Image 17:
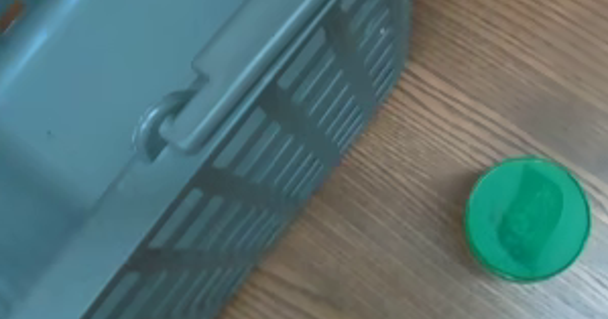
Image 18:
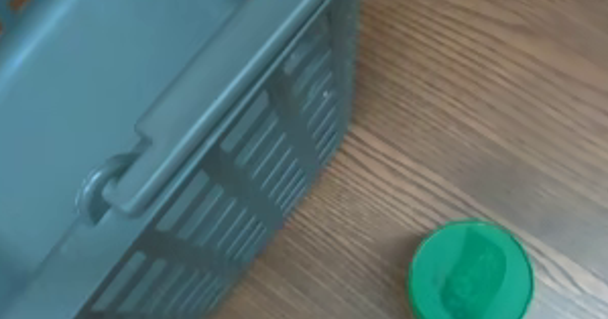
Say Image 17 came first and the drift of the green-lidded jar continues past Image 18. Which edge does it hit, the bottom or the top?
the bottom
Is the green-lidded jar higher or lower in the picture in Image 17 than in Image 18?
higher
